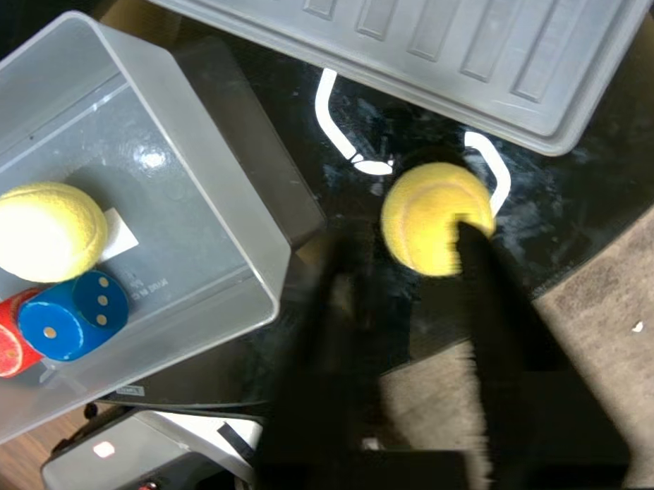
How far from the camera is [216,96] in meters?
0.297

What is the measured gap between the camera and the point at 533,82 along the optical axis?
0.259 metres

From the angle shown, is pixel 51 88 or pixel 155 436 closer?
pixel 51 88

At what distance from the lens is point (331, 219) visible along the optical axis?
0.314m

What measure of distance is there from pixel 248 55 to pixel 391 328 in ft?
0.680

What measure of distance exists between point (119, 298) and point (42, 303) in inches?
1.86

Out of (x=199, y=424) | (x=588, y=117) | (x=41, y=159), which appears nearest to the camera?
(x=588, y=117)

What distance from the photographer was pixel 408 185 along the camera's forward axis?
25.4 centimetres

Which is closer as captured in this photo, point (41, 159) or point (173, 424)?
point (41, 159)

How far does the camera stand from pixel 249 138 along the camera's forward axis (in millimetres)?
304

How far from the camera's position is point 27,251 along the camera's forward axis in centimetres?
29.0

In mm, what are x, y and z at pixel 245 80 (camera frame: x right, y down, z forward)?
(-51, -103, 290)

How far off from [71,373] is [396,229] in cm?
28.1

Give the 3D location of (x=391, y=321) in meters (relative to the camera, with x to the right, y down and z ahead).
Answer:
(0.047, 0.056, 0.329)

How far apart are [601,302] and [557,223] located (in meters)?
0.579

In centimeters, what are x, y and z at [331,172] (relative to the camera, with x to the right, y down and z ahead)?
(0.4, -4.8, 30.3)

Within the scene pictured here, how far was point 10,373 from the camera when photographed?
0.340m

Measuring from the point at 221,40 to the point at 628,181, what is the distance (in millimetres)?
268

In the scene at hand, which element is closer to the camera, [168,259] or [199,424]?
[168,259]

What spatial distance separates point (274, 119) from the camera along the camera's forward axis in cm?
29.6

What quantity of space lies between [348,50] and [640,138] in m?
0.185

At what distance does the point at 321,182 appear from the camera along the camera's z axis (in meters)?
0.307

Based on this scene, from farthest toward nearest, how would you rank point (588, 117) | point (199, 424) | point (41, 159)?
point (199, 424) → point (41, 159) → point (588, 117)
